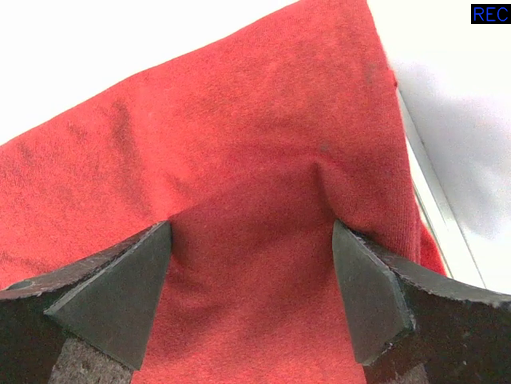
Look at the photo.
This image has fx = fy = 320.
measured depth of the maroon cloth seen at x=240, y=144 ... 14 centimetres
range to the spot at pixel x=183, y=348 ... 15 centimetres
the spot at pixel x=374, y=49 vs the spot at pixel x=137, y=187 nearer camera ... The spot at pixel x=374, y=49
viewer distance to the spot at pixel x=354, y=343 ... 11 centimetres
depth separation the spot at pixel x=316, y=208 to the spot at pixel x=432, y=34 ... 4 centimetres
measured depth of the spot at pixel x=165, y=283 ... 15 centimetres
